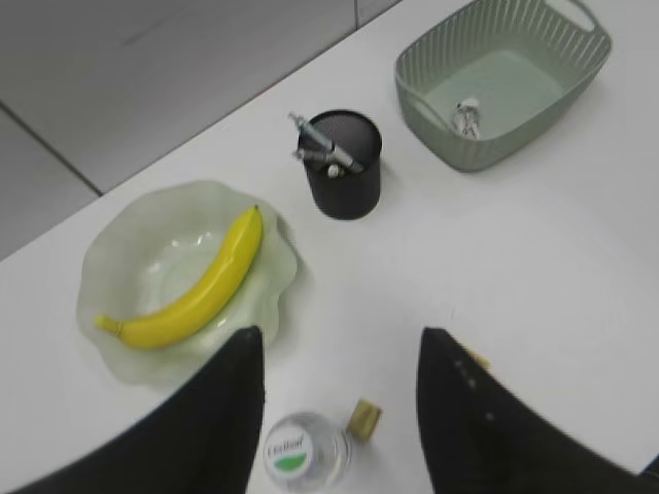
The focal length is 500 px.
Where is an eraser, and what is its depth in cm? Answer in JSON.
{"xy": [361, 416], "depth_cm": 46.1}
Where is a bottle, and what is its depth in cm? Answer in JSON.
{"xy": [295, 453], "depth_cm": 30.9}
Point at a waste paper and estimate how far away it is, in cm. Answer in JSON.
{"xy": [469, 114], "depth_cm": 57.1}
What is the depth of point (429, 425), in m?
0.107
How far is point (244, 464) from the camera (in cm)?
10.0
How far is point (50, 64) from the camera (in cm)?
44.3
